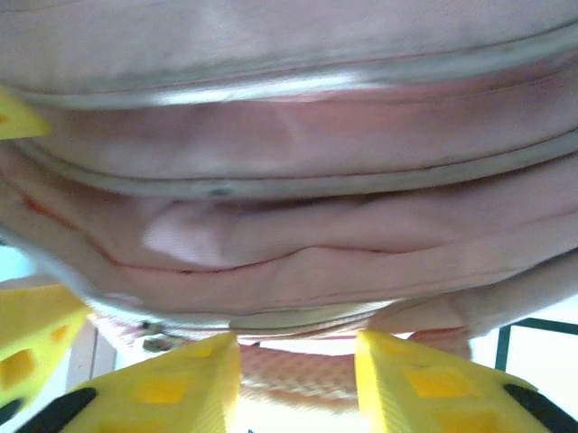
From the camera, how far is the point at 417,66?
8.2 cm

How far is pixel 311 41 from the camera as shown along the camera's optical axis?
8.5 cm

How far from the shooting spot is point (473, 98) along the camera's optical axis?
92mm

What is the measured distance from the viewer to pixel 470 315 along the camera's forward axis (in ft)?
0.314

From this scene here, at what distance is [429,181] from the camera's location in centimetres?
9.5

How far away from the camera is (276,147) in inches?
4.04

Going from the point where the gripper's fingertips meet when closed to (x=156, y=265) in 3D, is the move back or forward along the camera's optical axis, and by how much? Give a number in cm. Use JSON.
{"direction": "forward", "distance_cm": 2.4}

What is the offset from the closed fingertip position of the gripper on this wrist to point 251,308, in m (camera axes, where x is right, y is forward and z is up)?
(-0.013, 0.008, 0.009)

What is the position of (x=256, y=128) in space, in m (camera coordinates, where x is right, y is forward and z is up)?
(-0.010, 0.106, 0.027)

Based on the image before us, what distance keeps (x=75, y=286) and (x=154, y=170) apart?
4.5 centimetres

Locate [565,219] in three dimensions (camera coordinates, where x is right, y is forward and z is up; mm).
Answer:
(70, 89, 0)

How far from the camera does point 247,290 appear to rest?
4.10 inches

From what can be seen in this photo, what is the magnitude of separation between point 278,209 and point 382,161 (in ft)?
0.112

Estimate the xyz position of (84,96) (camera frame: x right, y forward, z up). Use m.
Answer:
(-0.062, 0.107, 0.038)

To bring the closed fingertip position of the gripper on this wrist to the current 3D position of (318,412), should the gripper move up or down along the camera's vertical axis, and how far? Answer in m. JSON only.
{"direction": "down", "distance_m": 0.023}

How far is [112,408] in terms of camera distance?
0.195 ft

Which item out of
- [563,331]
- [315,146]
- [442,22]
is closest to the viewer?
[442,22]

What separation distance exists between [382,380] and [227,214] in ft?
0.226

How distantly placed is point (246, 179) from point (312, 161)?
0.069 feet

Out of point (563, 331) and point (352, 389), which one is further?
point (563, 331)

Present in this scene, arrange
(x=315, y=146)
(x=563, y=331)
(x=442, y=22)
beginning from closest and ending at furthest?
(x=442, y=22)
(x=315, y=146)
(x=563, y=331)

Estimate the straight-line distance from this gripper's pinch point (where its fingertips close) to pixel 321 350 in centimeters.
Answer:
2.0

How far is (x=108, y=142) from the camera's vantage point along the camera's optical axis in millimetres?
121

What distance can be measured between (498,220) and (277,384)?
7.8 centimetres

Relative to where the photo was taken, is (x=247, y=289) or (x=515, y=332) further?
(x=515, y=332)

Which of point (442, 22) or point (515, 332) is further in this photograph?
point (515, 332)

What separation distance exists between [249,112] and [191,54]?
22mm
